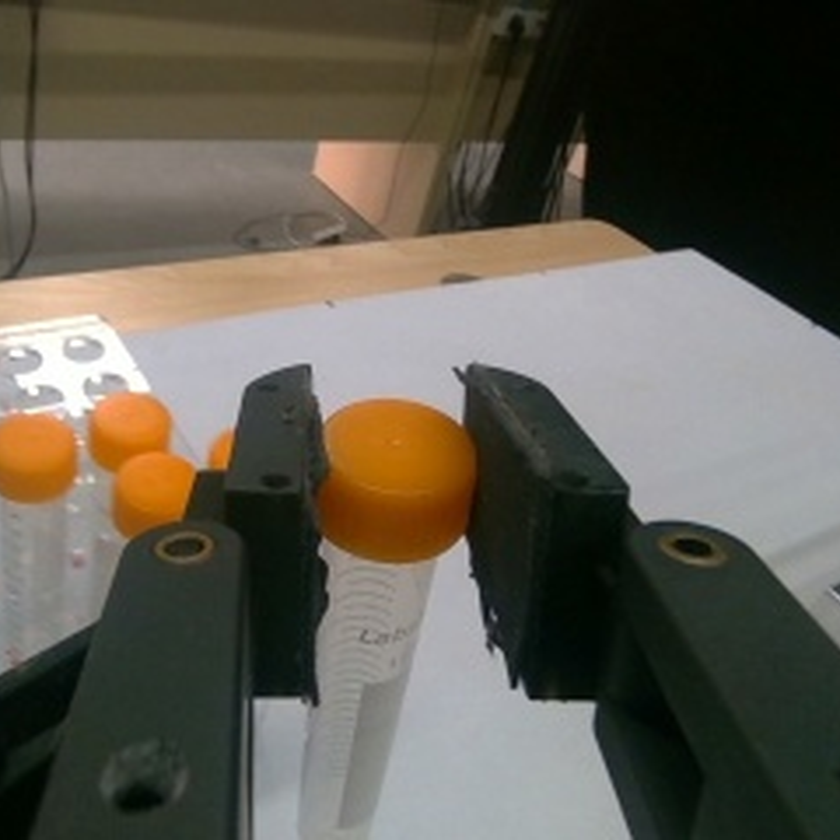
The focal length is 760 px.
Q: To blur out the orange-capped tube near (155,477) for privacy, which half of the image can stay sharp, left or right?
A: Right.
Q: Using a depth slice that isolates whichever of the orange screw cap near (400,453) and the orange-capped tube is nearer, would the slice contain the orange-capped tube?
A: No.
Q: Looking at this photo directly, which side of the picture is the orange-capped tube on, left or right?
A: Left.
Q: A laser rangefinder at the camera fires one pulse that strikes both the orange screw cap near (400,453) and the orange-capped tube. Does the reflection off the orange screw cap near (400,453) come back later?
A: No.
